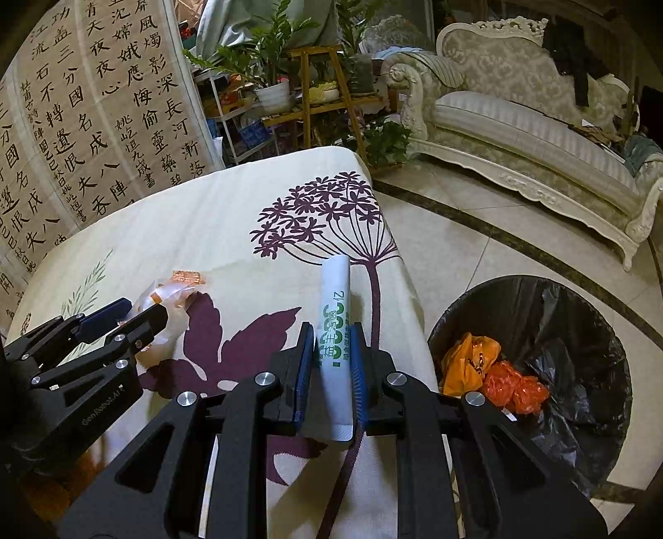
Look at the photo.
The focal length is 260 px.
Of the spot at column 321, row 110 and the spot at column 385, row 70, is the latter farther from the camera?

yes

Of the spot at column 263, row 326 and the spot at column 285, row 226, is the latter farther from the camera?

yes

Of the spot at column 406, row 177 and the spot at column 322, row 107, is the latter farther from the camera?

no

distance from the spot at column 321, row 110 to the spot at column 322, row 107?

Around 0.017 m.

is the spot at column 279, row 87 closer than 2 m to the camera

yes

